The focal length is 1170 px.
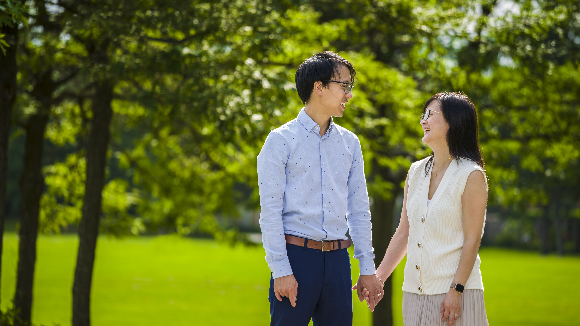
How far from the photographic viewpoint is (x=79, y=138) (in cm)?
2301

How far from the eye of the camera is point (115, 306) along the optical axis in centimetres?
4170

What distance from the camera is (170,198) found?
24.8m

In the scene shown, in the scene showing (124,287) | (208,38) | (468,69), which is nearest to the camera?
(208,38)

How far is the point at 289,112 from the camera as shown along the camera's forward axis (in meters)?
14.0

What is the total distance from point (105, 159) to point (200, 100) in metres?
5.70

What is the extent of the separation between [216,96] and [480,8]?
784cm

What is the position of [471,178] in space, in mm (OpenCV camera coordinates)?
(896, 76, 5789)

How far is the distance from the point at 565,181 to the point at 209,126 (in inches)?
607

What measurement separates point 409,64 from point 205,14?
6.74 metres

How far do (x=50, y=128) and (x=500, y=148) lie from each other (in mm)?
8889

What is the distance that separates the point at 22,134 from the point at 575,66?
10926 mm

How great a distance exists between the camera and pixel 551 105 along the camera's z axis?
19799 millimetres

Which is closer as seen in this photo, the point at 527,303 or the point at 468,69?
the point at 468,69

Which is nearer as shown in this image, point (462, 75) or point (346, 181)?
point (346, 181)

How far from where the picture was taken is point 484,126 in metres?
20.5

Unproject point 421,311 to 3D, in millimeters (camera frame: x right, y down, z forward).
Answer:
(672, 761, 6009)

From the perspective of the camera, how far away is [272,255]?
18.5ft

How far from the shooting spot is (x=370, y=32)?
22266mm

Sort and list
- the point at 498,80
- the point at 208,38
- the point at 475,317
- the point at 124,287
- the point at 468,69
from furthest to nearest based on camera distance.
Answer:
the point at 124,287
the point at 498,80
the point at 468,69
the point at 208,38
the point at 475,317

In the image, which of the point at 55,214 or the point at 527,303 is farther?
the point at 527,303

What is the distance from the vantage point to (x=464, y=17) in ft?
57.2

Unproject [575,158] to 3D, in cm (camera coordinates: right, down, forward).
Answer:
(547, -9, 2252)
